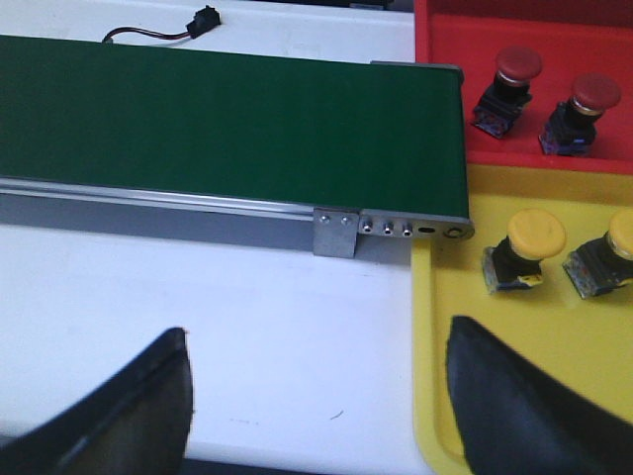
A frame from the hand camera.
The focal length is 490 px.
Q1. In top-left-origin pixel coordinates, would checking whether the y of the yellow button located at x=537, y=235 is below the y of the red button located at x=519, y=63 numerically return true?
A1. no

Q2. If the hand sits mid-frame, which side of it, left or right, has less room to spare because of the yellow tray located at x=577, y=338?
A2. right

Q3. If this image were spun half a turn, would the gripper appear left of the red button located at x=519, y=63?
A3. no

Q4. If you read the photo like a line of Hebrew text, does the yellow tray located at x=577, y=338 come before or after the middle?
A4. before

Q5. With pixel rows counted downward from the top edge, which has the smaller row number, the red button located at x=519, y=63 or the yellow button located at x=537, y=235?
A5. the red button

